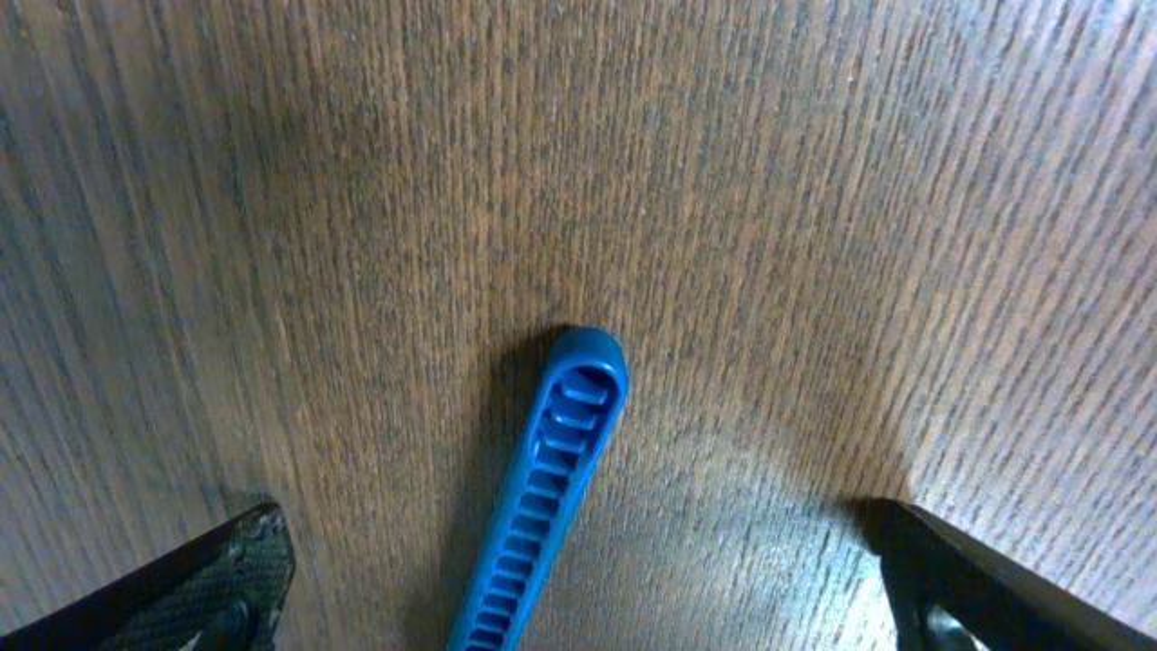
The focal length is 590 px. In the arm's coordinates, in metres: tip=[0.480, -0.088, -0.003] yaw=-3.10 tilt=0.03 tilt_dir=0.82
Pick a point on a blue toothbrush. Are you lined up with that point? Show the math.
Blue toothbrush: at (581, 395)
Spot straight below the gripper: (572, 539)
Error right in the image ≈ 0.001 m
Error up in the image ≈ 0.032 m
Image right, in the arm's axes = (cos(yaw), sin(yaw)) = (cos(-3.10), sin(-3.10)) = (-0.999, -0.042)
Image up, in the arm's axes = (-sin(yaw), cos(yaw)) = (0.042, -0.999)
Move = error right · image right + error up · image up = 0.001 · (-0.999, -0.042) + 0.032 · (0.042, -0.999) = (0.000, -0.032) m
New position = tip + move = (0.480, -0.088) + (0.000, -0.032) = (0.480, -0.120) m
Length of the move = √(0.000² + (-0.032)²) = 0.032 m
Lined up (within 0.02 m)? 0.032 ≥ 0.02, so no
